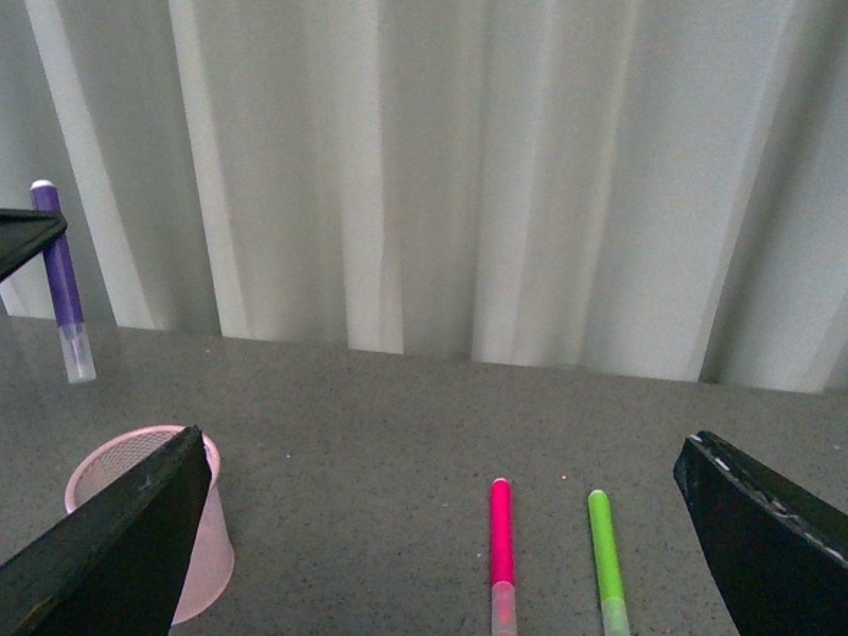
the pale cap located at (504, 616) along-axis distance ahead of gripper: 5.8 in
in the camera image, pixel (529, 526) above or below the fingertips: below
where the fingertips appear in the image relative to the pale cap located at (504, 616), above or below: above
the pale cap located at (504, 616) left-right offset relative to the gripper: right: 2.7 in
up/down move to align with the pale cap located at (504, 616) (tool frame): down: 11.1 in
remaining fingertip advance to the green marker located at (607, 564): 7.1 in
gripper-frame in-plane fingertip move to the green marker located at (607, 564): right: 5.7 in, down: 10.8 in
